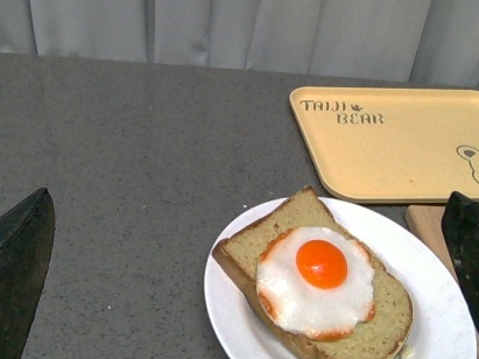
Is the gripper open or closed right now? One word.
Open
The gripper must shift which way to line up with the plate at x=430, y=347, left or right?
Right.
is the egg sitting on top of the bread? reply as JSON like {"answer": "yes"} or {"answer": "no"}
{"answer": "yes"}
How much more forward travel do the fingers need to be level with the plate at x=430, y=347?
0.129 m.
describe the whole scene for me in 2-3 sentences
A white plate holding a slice of bread topped with a fried egg sits on a dark grey surface. Behind it on the right is a flat tan item with "TAIJI BEAR" printed on it, and there's a pale panelled backdrop along the top. Black gripper fingers show at the left and right edges.
